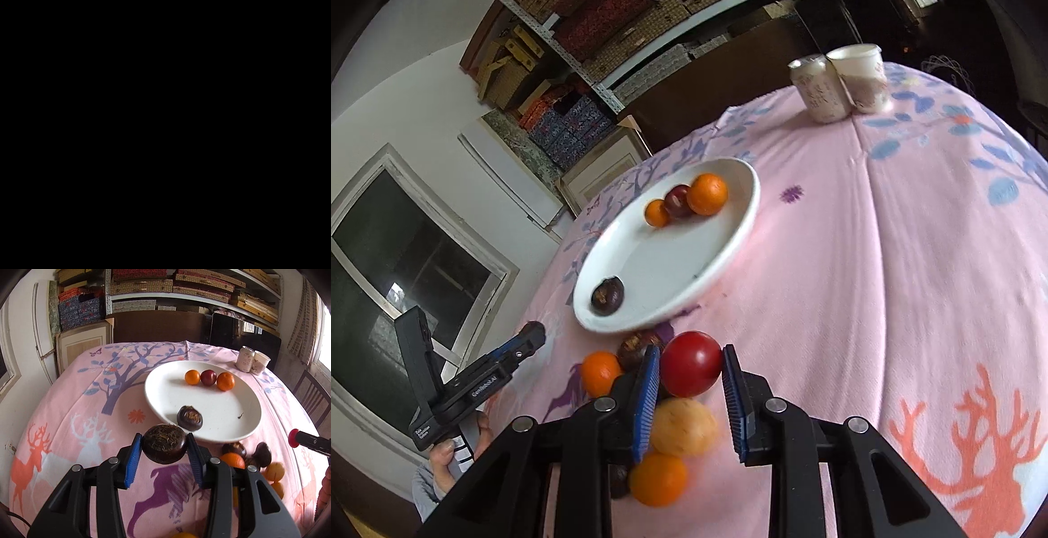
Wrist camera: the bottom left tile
Find the distance between the pink printed cloth located at x=82, y=414 and the camera. [mm] No need to be exact. Tell me briefly. Answer: Roughly 217 mm from the viewpoint.
how far the dark brown fruit located at x=164, y=447 from the can located at x=245, y=362
[mm] No need to be exact. Tell me briefly. Answer: Best guess: 444 mm.
Compute the depth of the dark brown fruit located at x=164, y=447 in camera coordinates. [mm] No need to be exact. Tell me briefly. Answer: About 101 mm.
How far would I have to move to get from the point at x=144, y=375 to the paper cup located at x=261, y=362 in a straight line? [mm] No need to be exact. Tell me briefly. Answer: roughly 419 mm
Does the paper cup located at x=261, y=362 sit beyond the 700 mm mark from the camera? Answer: no
what is distance of the point at x=205, y=310 to the camera
[mm] No need to be exact. Tell me briefly. Answer: Approximately 927 mm.
Relative to the camera, is the point at x=140, y=297 farther off than the can located at x=245, y=362? Answer: yes
